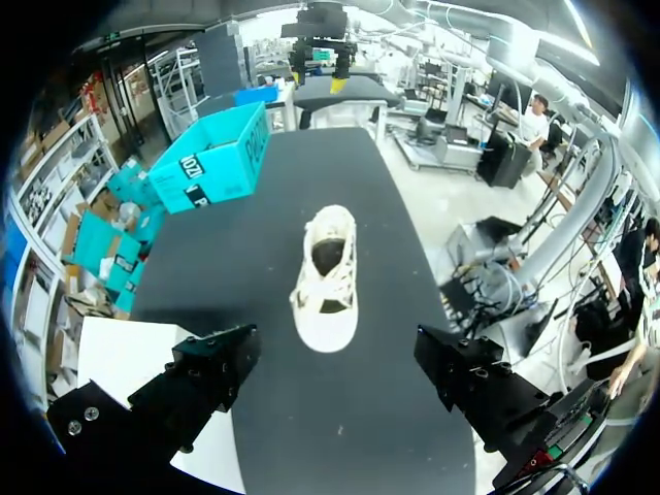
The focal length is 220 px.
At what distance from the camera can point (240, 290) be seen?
37.1 cm

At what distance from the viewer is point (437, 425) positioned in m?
0.235

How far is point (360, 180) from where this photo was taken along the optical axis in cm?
56.0

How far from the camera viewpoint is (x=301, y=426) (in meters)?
0.242

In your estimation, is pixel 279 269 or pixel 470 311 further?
pixel 470 311

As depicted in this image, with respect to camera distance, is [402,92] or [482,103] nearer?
[482,103]

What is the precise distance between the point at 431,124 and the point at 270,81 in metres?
1.672

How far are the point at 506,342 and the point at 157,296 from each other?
48.68 inches

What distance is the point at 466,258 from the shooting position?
969 millimetres

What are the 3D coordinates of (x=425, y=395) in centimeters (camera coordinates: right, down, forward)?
(14.0, 22.2, 26.8)

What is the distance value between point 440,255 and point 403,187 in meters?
0.747

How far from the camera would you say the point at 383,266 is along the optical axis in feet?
1.328

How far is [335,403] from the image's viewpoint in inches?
10.46

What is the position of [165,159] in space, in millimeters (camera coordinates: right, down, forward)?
(-528, -293, 474)

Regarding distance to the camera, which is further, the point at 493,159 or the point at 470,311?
the point at 493,159

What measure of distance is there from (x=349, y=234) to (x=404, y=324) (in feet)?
0.577

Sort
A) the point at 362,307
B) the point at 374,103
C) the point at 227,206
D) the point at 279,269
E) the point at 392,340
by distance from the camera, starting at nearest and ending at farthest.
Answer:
the point at 392,340, the point at 362,307, the point at 279,269, the point at 227,206, the point at 374,103

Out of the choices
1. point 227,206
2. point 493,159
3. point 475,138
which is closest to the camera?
point 227,206

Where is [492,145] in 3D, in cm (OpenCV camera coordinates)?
(155.2, -106.9, 155.1)

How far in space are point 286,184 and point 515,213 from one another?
224.9 centimetres

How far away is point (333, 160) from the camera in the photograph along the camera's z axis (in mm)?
622

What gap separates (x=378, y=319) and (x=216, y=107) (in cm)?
170.5

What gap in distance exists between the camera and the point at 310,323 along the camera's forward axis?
0.943 ft
